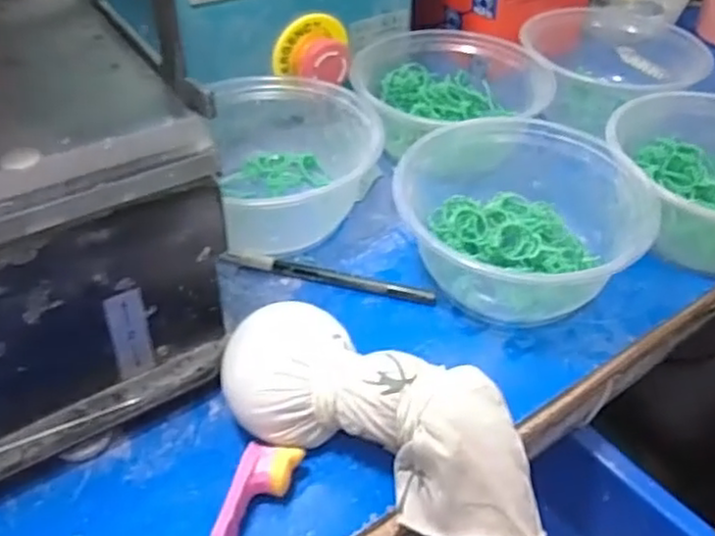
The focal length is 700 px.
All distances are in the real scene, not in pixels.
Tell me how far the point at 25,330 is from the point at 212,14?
8.93 inches

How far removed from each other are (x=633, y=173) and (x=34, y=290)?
0.295 meters

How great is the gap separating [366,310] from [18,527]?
0.183 metres

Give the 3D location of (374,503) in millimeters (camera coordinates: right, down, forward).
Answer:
(8, 98, 306)

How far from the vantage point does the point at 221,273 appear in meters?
0.402

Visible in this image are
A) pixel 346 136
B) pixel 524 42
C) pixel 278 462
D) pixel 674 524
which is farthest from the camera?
pixel 524 42

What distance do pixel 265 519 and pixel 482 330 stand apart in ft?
0.492

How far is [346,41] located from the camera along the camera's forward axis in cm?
48.0

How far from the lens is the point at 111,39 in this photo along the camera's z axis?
0.290 m

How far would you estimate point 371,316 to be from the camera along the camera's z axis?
379mm

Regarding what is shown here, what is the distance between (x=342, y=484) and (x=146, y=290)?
11.8 cm

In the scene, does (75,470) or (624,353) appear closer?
(75,470)

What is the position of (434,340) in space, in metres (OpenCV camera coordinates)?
(0.040, 0.037, 0.369)

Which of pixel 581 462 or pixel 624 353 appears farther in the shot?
pixel 581 462

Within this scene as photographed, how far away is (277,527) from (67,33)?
222mm

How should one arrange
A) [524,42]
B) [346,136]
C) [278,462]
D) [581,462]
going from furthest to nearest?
1. [524,42]
2. [346,136]
3. [581,462]
4. [278,462]

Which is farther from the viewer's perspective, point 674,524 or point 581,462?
point 581,462

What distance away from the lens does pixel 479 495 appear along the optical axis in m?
0.288

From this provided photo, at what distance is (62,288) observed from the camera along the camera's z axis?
0.276 meters

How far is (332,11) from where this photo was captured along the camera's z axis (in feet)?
1.529

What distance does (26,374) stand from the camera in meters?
0.299

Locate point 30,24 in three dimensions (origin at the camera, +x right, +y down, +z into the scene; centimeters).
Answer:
(-13.8, -10.4, 29.6)

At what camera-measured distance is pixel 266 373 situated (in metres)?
0.308
